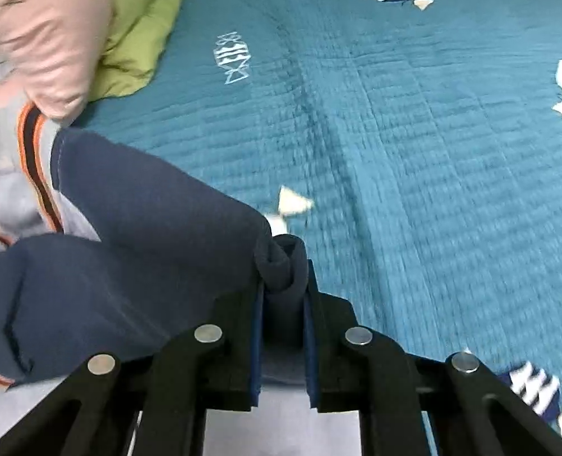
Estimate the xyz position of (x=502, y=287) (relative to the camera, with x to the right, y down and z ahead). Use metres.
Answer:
(0.201, 0.061, 0.266)

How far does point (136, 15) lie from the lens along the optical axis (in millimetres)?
357

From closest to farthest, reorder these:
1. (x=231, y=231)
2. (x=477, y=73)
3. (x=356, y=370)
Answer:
1. (x=356, y=370)
2. (x=231, y=231)
3. (x=477, y=73)

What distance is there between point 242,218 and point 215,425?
0.735 feet

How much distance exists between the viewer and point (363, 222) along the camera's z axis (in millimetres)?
301

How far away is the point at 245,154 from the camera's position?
34.5cm

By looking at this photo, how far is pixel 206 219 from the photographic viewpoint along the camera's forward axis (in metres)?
0.123

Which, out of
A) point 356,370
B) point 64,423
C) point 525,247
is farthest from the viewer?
point 525,247

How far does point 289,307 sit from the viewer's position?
0.098 metres

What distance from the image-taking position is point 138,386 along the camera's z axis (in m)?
0.066

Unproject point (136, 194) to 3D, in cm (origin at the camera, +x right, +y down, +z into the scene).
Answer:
(-5.8, -1.2, 13.0)

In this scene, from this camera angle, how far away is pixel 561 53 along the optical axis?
1.104ft

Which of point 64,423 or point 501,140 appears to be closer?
point 64,423

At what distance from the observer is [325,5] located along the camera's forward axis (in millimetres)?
411

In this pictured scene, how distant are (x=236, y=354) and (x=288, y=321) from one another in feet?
0.084

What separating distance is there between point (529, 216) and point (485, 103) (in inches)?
5.57

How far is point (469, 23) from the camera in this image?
37.2 cm

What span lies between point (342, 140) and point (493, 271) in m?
0.195

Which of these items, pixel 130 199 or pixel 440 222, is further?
pixel 440 222

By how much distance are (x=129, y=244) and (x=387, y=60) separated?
0.364 m

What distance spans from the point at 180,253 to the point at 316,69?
12.58 inches

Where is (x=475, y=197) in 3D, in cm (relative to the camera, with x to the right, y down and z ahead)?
(19.0, -2.5, 29.9)

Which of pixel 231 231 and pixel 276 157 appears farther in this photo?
pixel 276 157
